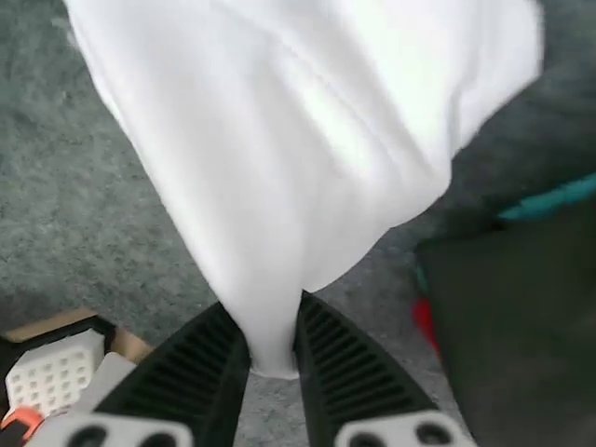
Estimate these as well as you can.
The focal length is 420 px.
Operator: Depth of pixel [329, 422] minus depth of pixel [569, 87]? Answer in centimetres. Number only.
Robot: -12.3
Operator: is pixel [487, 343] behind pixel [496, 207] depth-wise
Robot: no
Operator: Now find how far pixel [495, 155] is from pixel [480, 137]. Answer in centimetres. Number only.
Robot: 1.3
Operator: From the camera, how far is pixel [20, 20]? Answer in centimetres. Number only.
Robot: 18.9
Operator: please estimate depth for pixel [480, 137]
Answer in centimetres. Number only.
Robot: 21.3
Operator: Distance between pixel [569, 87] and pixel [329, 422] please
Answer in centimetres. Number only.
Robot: 20.3
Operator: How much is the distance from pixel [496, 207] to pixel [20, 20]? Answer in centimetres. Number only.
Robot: 24.9
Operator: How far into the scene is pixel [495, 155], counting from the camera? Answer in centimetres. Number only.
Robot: 21.7
